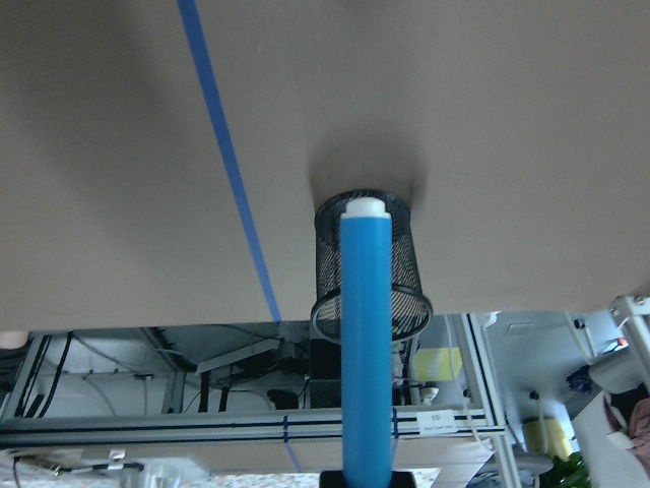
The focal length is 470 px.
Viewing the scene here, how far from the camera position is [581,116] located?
32.6 centimetres

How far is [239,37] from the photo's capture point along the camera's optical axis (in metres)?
0.279

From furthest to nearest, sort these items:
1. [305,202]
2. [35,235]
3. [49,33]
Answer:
[35,235], [305,202], [49,33]

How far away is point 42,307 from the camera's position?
54.9cm

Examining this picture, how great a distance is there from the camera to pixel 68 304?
542 millimetres

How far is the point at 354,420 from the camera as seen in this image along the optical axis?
15.4 centimetres

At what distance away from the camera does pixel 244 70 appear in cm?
29.7

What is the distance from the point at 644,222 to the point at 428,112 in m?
0.253

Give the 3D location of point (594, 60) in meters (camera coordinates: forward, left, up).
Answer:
(0.291, -0.168, 0.113)

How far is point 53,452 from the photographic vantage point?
102.7cm

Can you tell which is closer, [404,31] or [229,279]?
[404,31]

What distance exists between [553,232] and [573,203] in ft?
0.135

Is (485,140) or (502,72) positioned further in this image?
(485,140)

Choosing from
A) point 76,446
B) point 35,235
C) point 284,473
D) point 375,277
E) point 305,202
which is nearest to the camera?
point 375,277

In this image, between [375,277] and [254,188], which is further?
[254,188]

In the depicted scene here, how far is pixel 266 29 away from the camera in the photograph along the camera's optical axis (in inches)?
10.85

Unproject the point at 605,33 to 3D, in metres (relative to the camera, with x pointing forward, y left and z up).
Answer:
(0.276, -0.166, 0.124)

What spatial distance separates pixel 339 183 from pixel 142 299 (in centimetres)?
29.0

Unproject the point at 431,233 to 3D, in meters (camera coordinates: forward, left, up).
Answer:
(0.436, -0.099, 0.008)

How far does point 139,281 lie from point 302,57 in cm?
32.1

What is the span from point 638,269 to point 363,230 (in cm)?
46.1

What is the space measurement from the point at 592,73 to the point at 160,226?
356mm

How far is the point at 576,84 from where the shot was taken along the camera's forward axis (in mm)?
305
